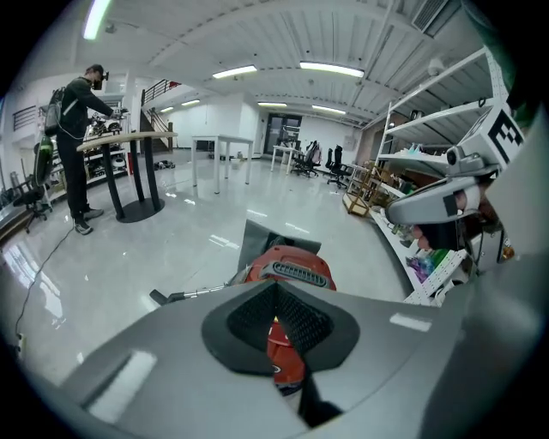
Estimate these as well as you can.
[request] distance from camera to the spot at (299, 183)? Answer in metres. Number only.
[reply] 3.04
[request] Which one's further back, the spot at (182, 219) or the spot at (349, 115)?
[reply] spot at (349, 115)
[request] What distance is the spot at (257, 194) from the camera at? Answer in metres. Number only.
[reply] 1.89
